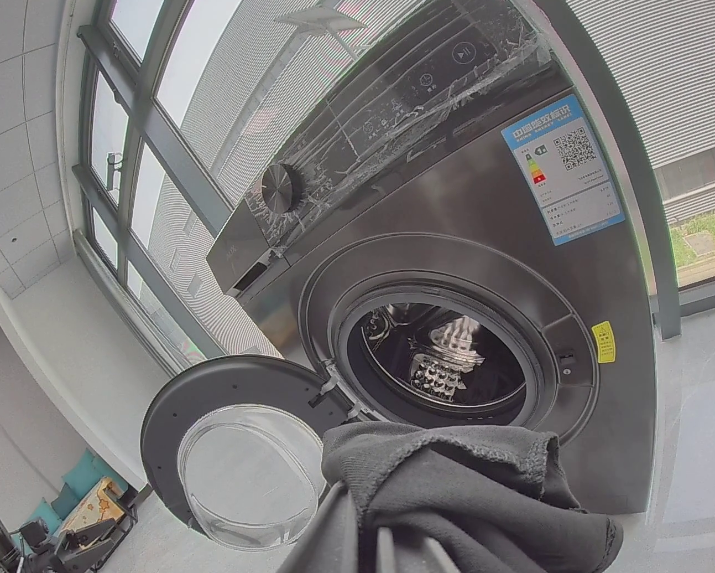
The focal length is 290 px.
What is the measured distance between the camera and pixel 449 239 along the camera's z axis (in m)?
0.279

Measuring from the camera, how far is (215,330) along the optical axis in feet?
7.614

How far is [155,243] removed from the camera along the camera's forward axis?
2107mm

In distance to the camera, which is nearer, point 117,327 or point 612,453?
point 612,453

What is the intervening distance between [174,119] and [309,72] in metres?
0.947

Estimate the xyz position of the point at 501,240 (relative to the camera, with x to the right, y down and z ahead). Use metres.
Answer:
(0.134, -0.046, 0.252)

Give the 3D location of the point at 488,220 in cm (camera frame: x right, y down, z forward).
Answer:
(11.9, -6.3, 25.0)

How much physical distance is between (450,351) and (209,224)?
1.248 meters

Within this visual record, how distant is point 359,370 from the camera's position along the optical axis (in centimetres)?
50.0

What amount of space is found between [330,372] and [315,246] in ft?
0.863

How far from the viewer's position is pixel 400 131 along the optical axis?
23.7 centimetres

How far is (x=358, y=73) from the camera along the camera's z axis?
0.789 ft

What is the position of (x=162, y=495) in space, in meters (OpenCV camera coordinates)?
(-0.403, 0.410, 0.417)

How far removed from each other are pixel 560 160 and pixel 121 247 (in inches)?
120.97

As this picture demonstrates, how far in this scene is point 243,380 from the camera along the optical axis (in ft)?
1.503

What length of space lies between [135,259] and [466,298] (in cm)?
288.6

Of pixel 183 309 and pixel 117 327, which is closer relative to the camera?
pixel 183 309

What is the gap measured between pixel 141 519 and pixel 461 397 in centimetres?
296.5

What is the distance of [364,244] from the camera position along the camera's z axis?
1.094 ft

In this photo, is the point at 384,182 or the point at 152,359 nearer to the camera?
the point at 384,182

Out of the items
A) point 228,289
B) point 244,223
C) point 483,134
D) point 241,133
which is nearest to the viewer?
point 483,134

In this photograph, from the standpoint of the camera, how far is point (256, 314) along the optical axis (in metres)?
0.528

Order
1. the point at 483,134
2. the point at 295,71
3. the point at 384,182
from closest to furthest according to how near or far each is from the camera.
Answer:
1. the point at 483,134
2. the point at 384,182
3. the point at 295,71
